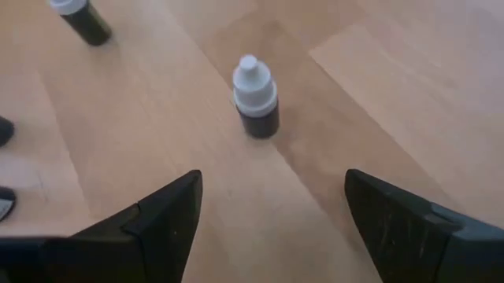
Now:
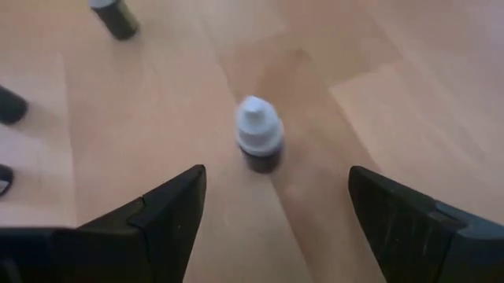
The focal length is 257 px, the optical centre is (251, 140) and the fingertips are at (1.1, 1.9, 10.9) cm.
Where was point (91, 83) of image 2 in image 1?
[76, 92]
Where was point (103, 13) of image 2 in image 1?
[74, 20]
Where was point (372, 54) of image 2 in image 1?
[341, 15]
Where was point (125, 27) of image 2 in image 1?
[99, 30]
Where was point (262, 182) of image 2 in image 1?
[264, 146]
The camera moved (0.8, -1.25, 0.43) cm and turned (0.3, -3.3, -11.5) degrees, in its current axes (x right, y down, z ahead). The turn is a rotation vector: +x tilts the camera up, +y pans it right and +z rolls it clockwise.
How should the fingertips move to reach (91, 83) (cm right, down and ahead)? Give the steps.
In image 1: (76, 92)
Lens distortion: small
With the camera's turn undone = (76, 92) rotated by (-0.3, 3.3, 11.5) degrees = (109, 64)
Disparity in y = 64 - 83 = -19 px
Pixels from centre = 64 - 140 = -76 px
Depth = (focal length * move down - pixels from centre * move ahead) / disparity = (257 * (-1.25) - (-76) * 0.43) / (-19) = (-321.25 - (-32.68)) / (-19) = -288.57 / (-19) = 15.2 cm
Right of the camera = (x - centre x) * depth / focal length = (91 - 251) * 15.2 / 257 = -9.5 cm
Down from the camera = (y - centre y) * depth / focal length = (83 - 140) * 15.2 / 257 = -3.4 cm
From the fingertips = (right, down, depth) - fingertips = (-9.5, -3.4, 15.2) - (1.1, 1.9, 10.9) = (-10.6, -5.3, 4.3) cm
If I closed now, would that point be between the fingertips? no
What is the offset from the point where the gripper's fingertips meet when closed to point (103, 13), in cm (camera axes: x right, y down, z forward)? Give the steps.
In image 1: (74, 20)
Lens distortion: small
With the camera's turn undone = (74, 20) rotated by (-0.3, 3.3, 11.5) degrees = (121, -5)
Disparity in x = 121 - 103 = 18 px
Pixels from centre = 121 - 251 = -130 px
Depth = (focal length * move right - pixels from centre * move ahead) / disparity = (257 * 0.8 - (-130) * 0.43) / 18 = (205.6 - (-55.9)) / 18 = 261.5 / 18 = 14.5 cm
Right of the camera = (x - centre x) * depth / focal length = (103 - 251) * 14.5 / 257 = -8.4 cm
Down from the camera = (y - centre y) * depth / focal length = (13 - 140) * 14.5 / 257 = -7.2 cm
From the fingertips = (right, down, depth) - fingertips = (-8.4, -7.2, 14.5) - (1.1, 1.9, 10.9) = (-9.5, -9.1, 3.6) cm
If I closed now, would that point be between the fingertips? no
